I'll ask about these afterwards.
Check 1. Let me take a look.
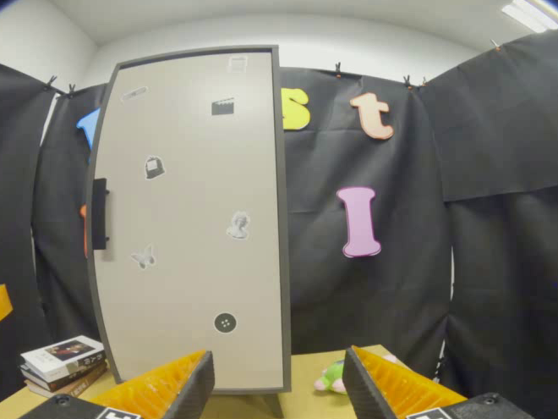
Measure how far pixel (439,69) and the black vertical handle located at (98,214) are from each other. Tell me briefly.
Approximately 192.6 cm.
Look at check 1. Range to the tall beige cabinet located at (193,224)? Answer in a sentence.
It's 44.8 cm away.
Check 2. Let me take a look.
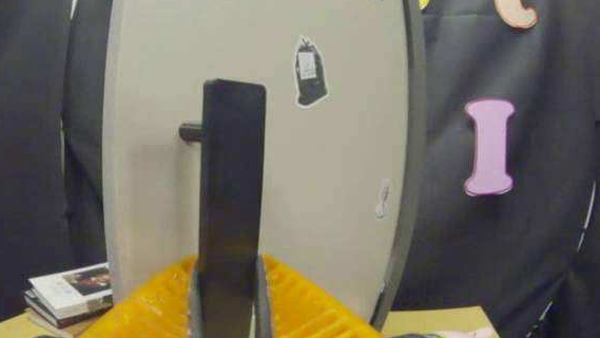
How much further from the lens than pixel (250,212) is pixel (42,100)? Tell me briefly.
Around 44.3 cm deeper.
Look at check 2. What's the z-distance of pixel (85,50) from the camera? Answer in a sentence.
I'd estimate 64.7 cm.
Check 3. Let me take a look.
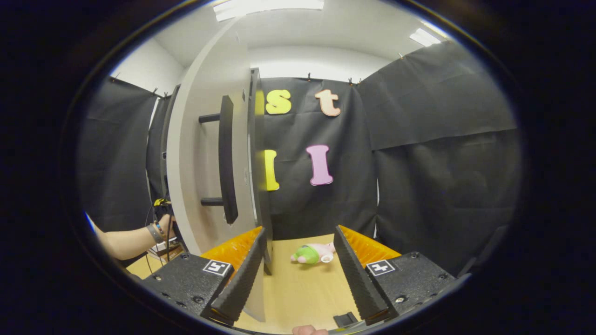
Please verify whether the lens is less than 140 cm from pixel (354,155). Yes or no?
yes
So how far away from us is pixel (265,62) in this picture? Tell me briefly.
Around 89.7 cm.
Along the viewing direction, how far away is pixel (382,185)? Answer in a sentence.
I'd estimate 85.9 cm.
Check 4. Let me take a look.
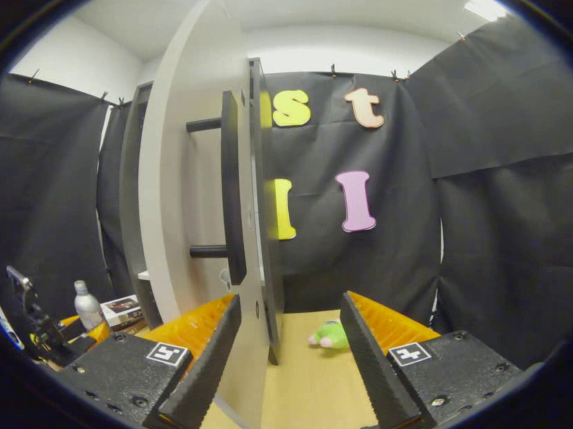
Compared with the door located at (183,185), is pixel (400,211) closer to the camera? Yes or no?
no
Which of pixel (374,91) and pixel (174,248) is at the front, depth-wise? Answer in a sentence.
Pixel (174,248) sits closer.
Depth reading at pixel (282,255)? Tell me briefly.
Roughly 84.2 cm from the viewpoint.
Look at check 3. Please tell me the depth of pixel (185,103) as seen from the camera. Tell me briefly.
7.7 cm, roughly.
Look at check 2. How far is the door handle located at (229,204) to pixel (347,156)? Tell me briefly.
roughly 14.1 cm
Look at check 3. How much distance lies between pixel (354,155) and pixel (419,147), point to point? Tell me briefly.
Best guess: 42.1 cm.
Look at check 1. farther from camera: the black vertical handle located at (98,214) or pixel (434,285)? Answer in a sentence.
Pixel (434,285) is further.
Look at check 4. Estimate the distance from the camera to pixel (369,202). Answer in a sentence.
I'd say 82.9 cm.
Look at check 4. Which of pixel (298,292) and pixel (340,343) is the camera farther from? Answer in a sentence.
Pixel (298,292) sits farther back.
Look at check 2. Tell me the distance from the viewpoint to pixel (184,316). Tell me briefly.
Around 9.7 cm.
